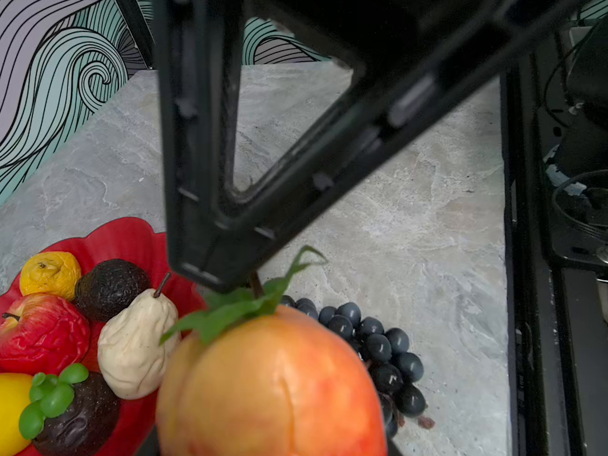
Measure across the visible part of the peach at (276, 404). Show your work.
Physical span ~ 4.6 cm
Opposite edges: (157, 404), (379, 404)
Span in pixels = 379 - 157 = 222 px
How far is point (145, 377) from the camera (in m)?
0.23
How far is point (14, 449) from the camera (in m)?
0.24
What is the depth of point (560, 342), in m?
0.23
